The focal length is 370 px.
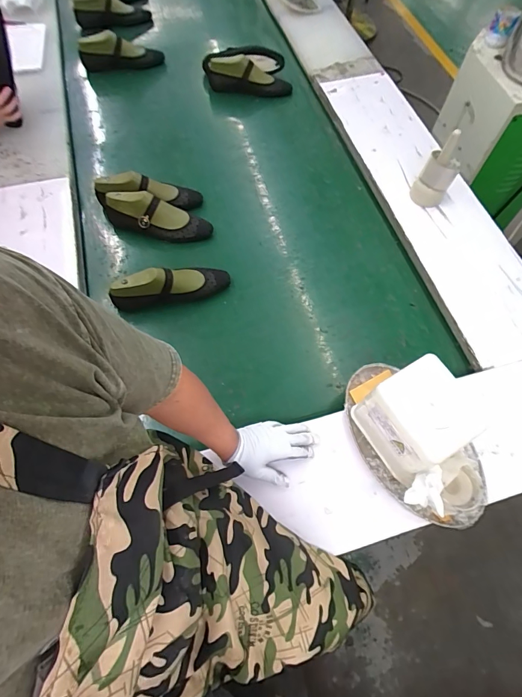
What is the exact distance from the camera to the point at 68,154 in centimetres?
117.7

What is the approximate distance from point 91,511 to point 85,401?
75mm

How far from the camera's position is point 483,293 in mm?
918

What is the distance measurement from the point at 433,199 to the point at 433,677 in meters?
1.473

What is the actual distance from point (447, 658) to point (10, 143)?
2.153m

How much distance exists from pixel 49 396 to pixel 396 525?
2.145ft

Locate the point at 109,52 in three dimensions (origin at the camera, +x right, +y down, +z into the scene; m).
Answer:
(-0.587, -1.142, 1.430)

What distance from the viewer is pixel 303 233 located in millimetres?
1078

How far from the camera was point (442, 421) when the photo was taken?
0.593 metres

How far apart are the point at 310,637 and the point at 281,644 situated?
1.67 inches

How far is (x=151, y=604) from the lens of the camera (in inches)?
12.42

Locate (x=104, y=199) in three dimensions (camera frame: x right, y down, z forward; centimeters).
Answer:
(-43.6, -41.5, 103.3)

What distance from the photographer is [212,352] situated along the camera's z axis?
879 millimetres

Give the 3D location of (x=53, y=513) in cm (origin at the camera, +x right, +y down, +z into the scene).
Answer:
(-12.8, 10.2, 22.8)

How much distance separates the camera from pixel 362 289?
0.950 m

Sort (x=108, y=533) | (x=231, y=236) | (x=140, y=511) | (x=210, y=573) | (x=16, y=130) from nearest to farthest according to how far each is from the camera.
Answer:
1. (x=108, y=533)
2. (x=140, y=511)
3. (x=210, y=573)
4. (x=231, y=236)
5. (x=16, y=130)

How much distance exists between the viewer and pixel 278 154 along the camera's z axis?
122.7 centimetres

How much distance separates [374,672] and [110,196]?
1648 millimetres

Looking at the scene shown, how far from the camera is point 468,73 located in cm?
122.8

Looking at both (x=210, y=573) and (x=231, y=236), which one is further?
(x=231, y=236)

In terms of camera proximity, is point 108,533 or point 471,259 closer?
point 108,533

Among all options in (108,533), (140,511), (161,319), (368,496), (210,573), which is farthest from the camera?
(161,319)
